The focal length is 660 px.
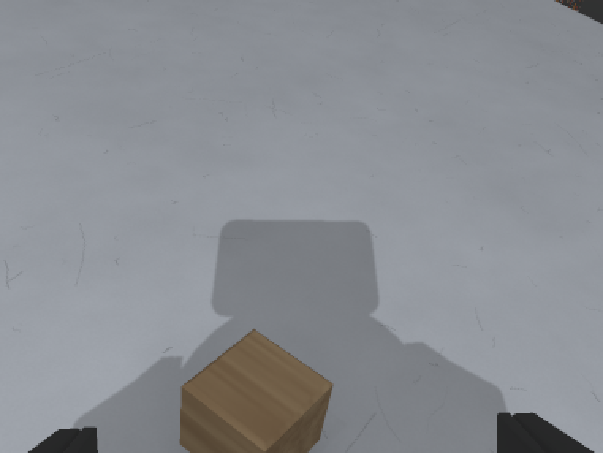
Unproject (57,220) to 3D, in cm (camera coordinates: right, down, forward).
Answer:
(-9.2, -0.2, 25.0)

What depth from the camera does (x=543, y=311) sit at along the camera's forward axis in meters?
0.245

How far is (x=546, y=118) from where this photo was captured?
376 mm

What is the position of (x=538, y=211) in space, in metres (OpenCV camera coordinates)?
(0.107, -0.007, 0.298)

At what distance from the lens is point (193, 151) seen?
0.986ft

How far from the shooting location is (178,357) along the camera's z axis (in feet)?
0.674

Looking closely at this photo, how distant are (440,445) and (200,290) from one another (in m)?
0.095

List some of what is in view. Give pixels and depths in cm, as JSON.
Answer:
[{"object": "block", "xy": [254, 415], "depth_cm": 15.9}]

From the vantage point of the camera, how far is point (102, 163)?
0.929ft

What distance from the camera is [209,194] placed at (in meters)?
0.276

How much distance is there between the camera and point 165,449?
0.589 feet

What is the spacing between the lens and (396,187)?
299 millimetres
